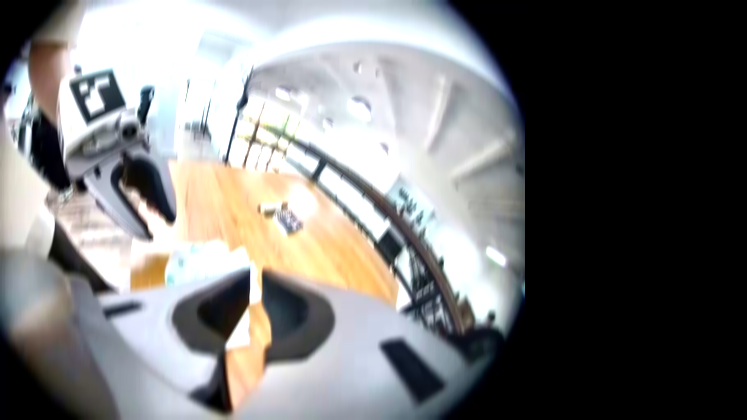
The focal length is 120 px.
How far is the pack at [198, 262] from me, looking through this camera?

About 0.204 meters from the camera.

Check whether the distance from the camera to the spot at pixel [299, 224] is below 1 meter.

Yes.

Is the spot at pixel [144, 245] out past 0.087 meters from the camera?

Yes.

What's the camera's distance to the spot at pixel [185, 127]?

Around 3.499 meters.

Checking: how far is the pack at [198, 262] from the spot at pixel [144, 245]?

Around 0.141 meters.

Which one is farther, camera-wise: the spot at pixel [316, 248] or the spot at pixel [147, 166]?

The spot at pixel [316, 248] is further away.

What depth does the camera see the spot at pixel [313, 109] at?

Estimated at 3.721 meters.

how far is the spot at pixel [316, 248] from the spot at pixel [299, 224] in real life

Close to 0.104 meters.

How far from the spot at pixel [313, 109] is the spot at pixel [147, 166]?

5.668 meters

